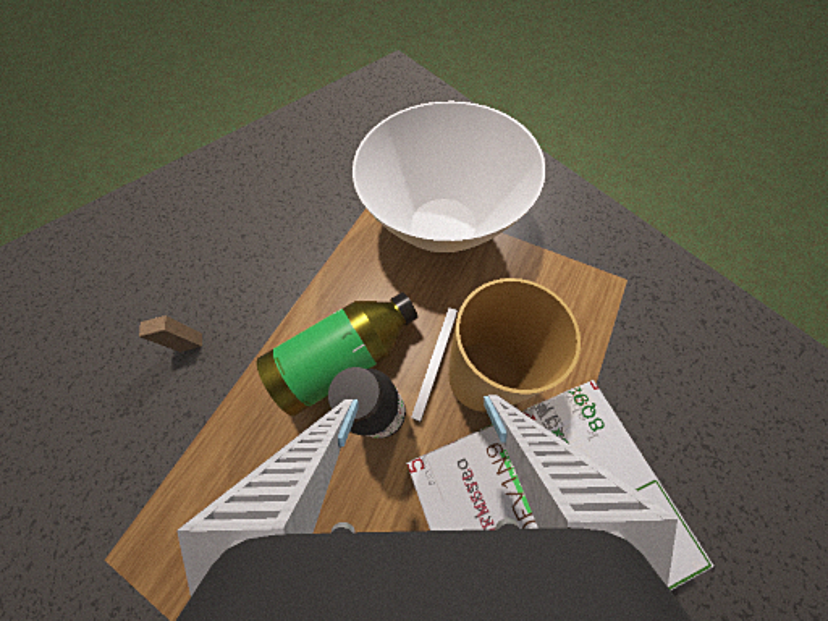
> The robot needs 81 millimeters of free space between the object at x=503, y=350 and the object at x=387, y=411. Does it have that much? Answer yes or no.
no
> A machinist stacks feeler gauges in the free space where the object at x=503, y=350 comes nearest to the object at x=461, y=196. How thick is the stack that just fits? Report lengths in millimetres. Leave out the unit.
60
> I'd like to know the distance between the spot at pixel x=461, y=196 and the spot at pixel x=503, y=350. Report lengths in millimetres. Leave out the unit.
196
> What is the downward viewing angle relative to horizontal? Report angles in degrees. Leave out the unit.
66
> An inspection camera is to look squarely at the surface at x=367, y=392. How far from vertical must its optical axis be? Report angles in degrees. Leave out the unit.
1
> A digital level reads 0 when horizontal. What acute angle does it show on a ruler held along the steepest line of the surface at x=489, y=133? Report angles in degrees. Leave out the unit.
66
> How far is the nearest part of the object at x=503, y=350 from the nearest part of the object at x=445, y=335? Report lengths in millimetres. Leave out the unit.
9
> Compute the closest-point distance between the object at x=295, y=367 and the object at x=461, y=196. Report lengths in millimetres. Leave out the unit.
46
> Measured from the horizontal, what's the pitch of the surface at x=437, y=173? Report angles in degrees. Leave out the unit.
56
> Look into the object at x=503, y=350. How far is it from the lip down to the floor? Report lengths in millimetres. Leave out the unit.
122
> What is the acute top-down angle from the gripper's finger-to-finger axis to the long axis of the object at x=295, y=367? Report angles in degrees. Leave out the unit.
32
